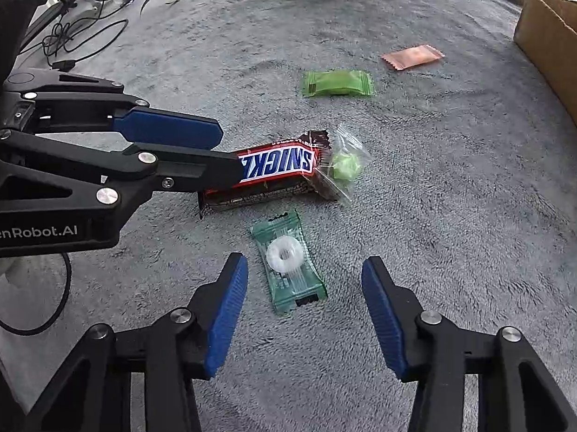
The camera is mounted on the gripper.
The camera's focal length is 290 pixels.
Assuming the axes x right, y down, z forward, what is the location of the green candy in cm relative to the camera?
(2.4, -1.2, 14.6)

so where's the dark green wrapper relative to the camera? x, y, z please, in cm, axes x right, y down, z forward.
(-0.6, 3.4, 13.3)

